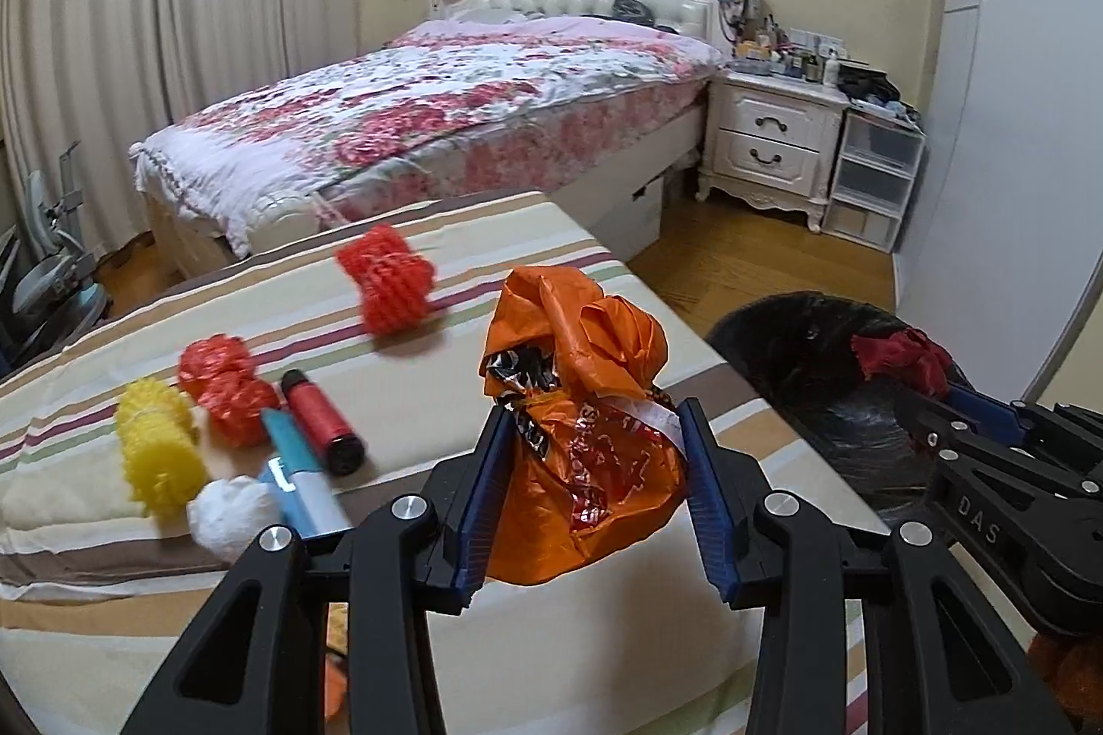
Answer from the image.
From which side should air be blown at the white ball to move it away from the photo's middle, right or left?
right

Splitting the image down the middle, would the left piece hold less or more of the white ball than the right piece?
more

